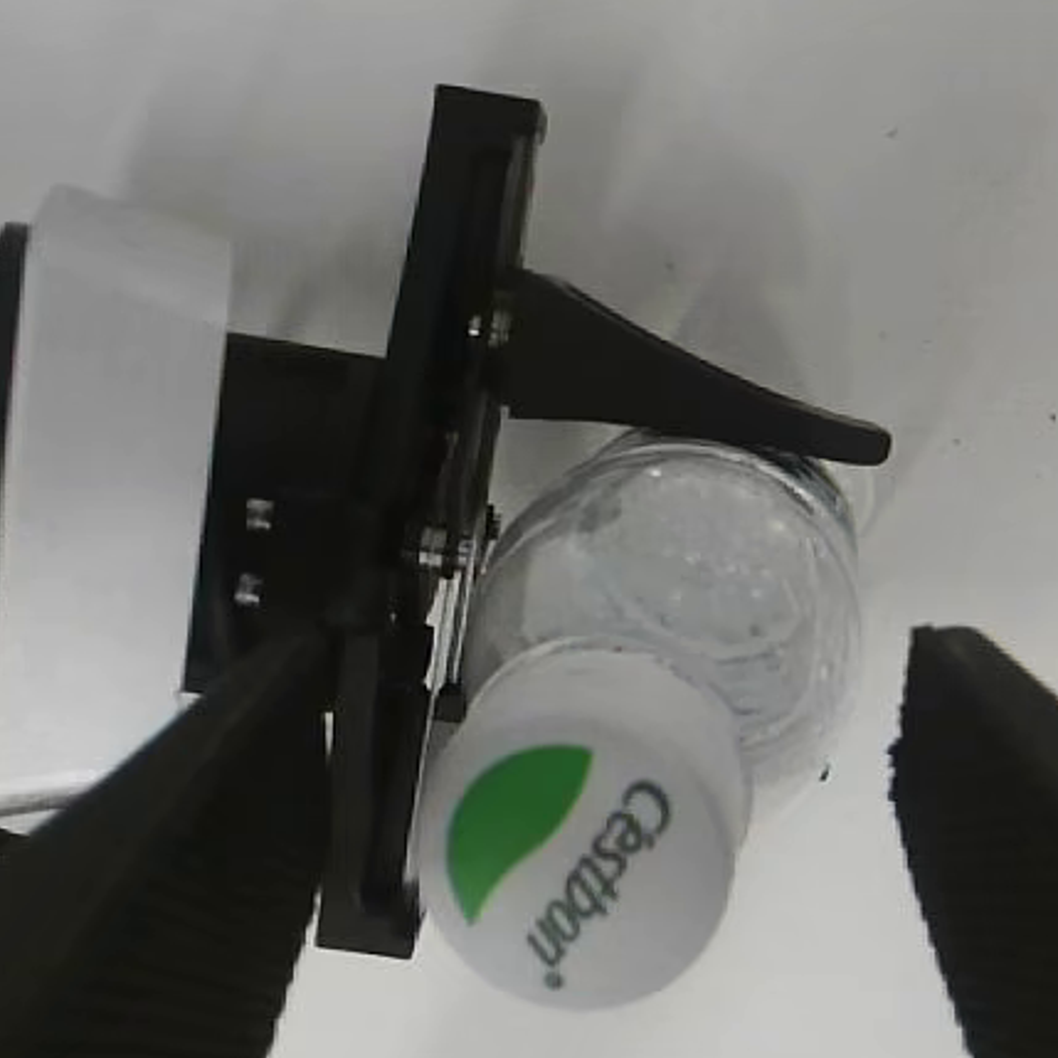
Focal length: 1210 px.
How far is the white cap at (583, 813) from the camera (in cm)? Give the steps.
Real span ≈ 3.5 cm
Opposite edges: (537, 999), (623, 652)
Apparent span = sqrt((623 - 537)^2 + (999 - 652)^2) = 357 px
Distance from the camera = focal length * real span / apparent span = 1210 * 3.5 / 357 = 11.9 cm
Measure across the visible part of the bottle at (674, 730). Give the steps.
Real span ≈ 5.5 cm
Opposite edges: (464, 675), (819, 769)
Apparent span = sqrt((819 - 464)^2 + (769 - 675)^2) = 367 px
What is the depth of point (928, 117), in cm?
26.3
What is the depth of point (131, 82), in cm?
29.6
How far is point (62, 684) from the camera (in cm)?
14.4
